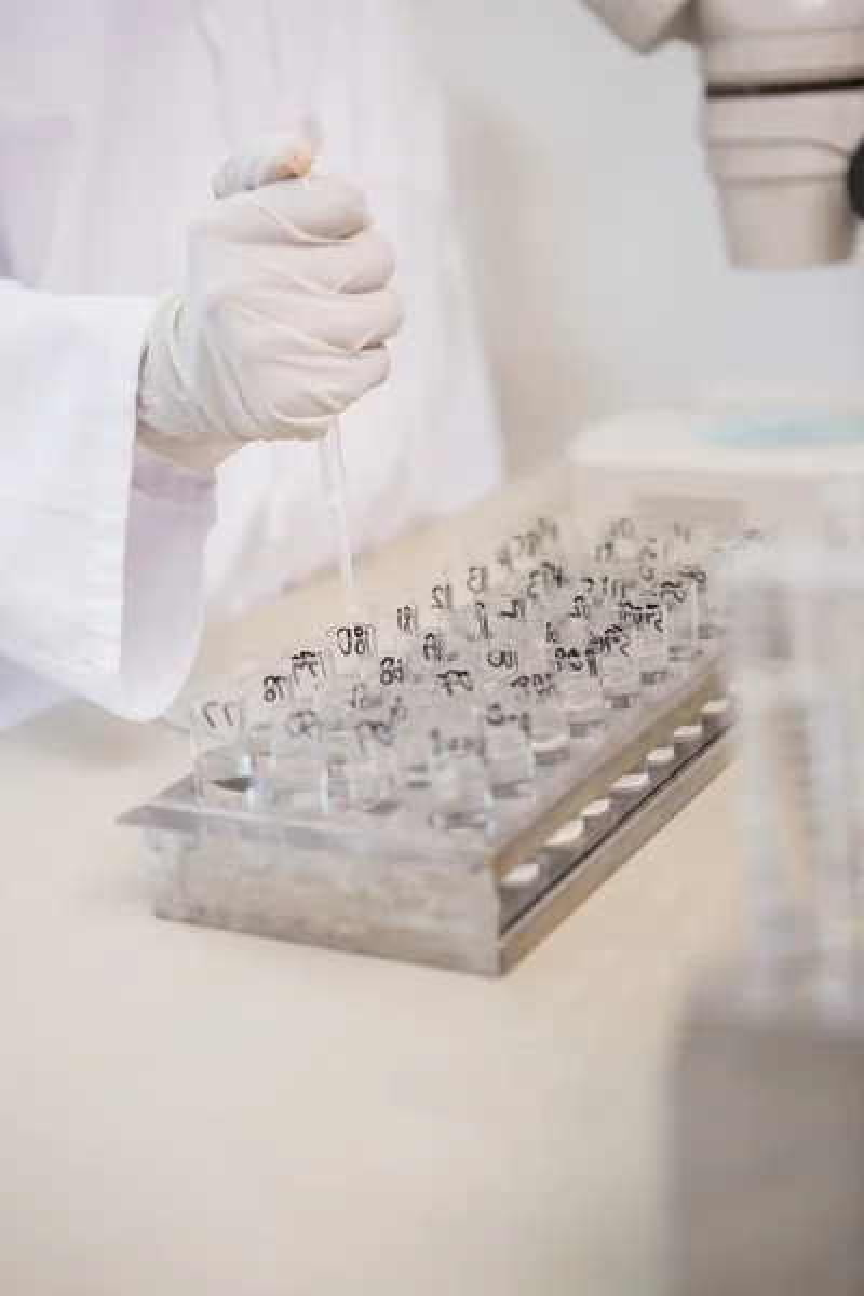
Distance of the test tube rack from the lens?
64.6 centimeters.
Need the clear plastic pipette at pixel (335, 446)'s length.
16.5 centimeters.
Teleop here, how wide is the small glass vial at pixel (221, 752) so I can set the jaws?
1.6 centimeters.
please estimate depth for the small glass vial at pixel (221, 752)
70.3 centimeters.
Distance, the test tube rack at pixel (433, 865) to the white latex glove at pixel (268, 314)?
21.6 centimeters.
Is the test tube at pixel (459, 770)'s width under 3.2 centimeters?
Yes.
